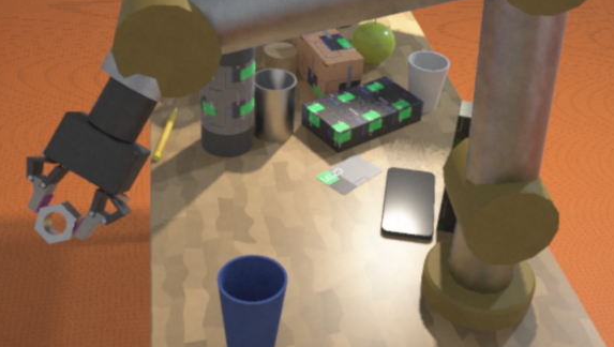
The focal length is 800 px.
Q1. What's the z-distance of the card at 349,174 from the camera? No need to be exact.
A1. I'd say 115 cm.

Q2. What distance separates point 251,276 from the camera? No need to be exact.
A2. Maybe 86 cm.

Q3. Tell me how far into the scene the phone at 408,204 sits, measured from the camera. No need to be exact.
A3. That's 109 cm.

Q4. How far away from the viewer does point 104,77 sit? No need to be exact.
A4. Its depth is about 275 cm.

